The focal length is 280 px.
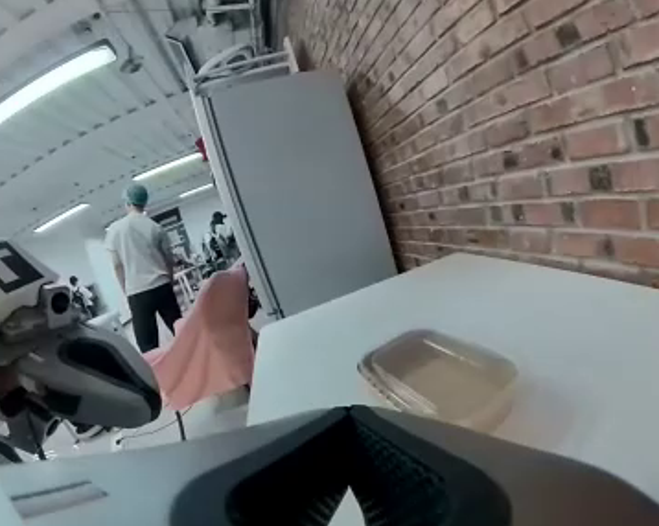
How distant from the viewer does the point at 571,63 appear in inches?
11.32

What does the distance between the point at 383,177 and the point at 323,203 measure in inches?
11.29

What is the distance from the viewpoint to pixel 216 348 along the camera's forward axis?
4.205 ft

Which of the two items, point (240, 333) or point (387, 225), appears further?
point (240, 333)

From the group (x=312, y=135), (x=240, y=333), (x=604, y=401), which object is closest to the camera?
(x=604, y=401)

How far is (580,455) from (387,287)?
1.826ft

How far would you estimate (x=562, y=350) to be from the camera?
0.258m

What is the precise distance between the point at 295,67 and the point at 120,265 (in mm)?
2047

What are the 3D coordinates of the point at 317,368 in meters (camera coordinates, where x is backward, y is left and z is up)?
(-0.439, 0.021, -0.173)

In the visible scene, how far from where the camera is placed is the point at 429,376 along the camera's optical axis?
0.902 feet

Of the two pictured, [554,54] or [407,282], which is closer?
[554,54]

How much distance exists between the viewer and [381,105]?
901 millimetres

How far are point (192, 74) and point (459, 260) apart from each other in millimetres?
1708

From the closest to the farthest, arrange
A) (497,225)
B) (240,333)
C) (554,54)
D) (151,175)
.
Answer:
(554,54)
(497,225)
(240,333)
(151,175)

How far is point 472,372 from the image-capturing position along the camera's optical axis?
0.804 feet

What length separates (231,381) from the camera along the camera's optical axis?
4.354 feet

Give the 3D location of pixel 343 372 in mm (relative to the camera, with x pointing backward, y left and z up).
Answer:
(-404, -19, -166)

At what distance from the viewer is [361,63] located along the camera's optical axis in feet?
3.019

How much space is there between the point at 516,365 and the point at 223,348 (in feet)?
4.274

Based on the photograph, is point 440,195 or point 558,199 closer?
point 558,199

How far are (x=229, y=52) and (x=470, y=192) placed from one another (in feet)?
5.224

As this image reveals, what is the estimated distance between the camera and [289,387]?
413 mm

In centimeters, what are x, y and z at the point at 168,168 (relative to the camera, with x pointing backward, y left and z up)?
(-415.5, 263.2, 154.0)
